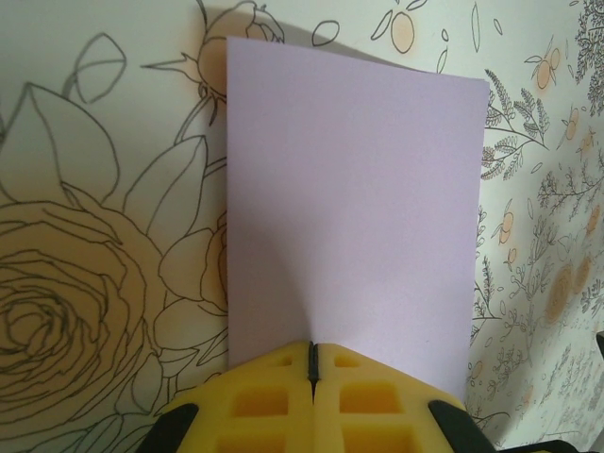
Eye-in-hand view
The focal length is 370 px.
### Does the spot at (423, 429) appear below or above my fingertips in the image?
below

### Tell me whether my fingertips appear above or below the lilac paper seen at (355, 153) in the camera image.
below

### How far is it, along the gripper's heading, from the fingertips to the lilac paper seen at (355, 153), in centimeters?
1.5cm

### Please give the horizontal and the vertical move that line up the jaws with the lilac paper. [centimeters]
1.0cm right and 5.0cm up

